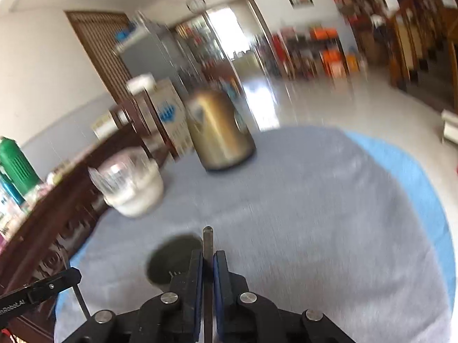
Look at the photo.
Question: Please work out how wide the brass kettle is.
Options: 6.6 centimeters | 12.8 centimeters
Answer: 12.8 centimeters

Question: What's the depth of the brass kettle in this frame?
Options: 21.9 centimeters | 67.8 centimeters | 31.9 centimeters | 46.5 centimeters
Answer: 46.5 centimeters

